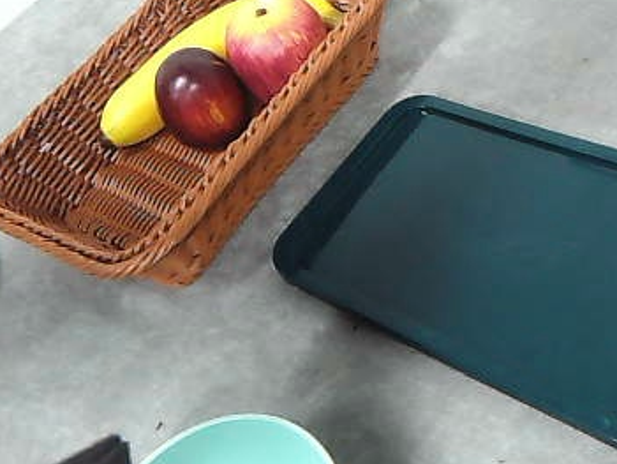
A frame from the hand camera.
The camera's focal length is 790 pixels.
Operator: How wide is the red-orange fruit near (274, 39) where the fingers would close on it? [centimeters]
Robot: Best guess: 6.7 cm.
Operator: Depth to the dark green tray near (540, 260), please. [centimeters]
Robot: The dark green tray near (540, 260) sits about 43.9 cm away.
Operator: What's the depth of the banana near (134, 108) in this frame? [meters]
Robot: Looks like 0.556 m.
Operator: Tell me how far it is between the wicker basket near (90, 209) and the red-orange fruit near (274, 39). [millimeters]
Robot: I get 182 mm.
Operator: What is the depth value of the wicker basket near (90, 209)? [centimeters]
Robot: I'd say 56.5 cm.
